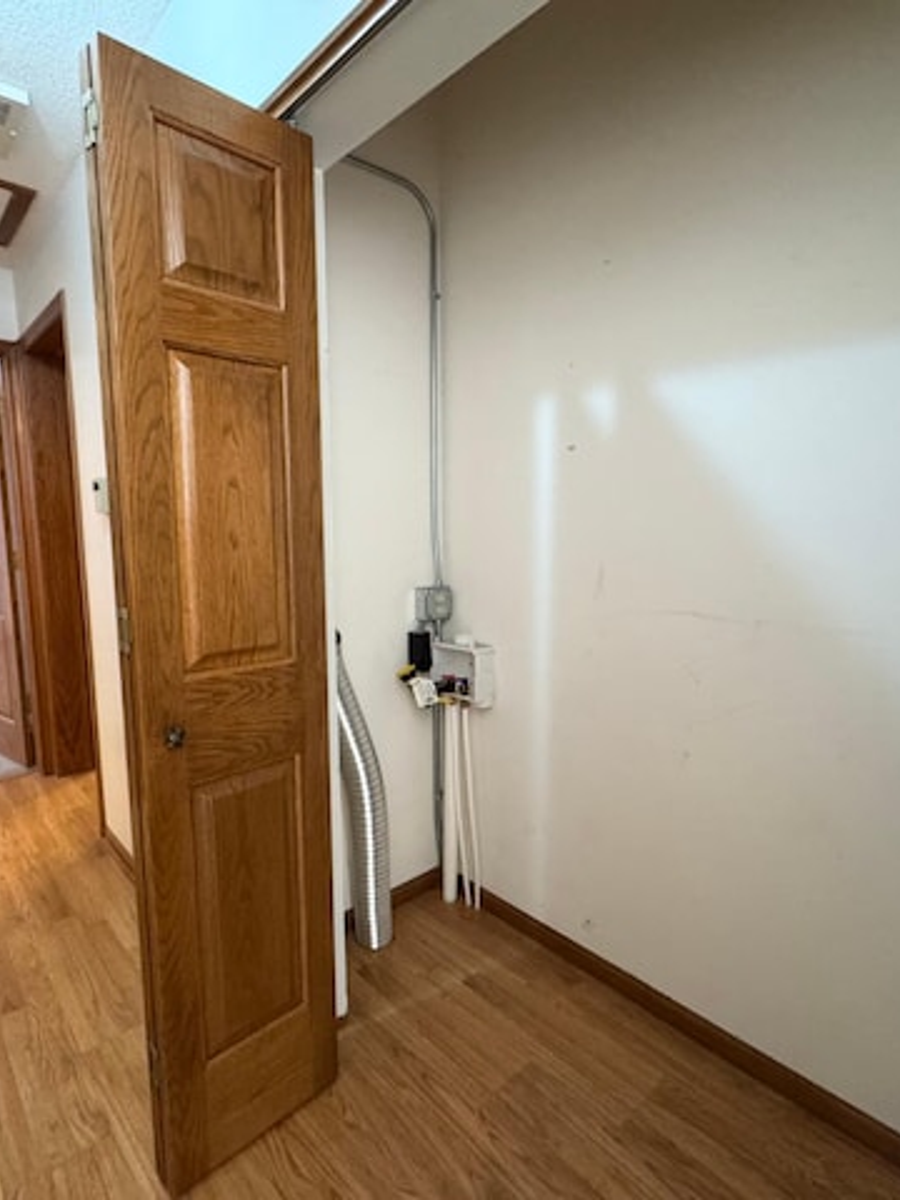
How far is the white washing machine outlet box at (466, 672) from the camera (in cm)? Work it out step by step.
Edges: (474, 640), (474, 708)
Actual size ~ 22.9 cm
Size in pixels = 708 - 640 = 68 px
Focal length ~ 630 px
Distance from the camera = focal length * actual size / size in pixels = 630 * 22.9 / 68 = 212.2 cm
